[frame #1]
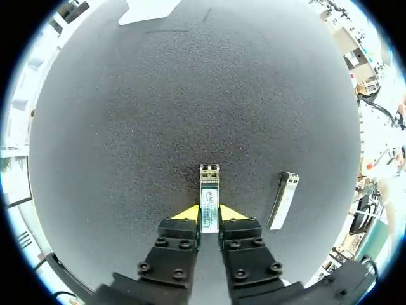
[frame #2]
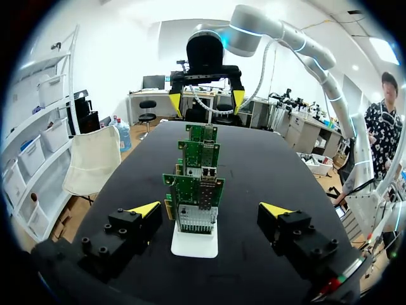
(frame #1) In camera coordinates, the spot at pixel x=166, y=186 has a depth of 9.7 cm.
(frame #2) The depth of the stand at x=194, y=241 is 19.9 cm.
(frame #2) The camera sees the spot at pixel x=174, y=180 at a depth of 13.5 cm.
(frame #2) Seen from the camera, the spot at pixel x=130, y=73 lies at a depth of 203.6 cm.
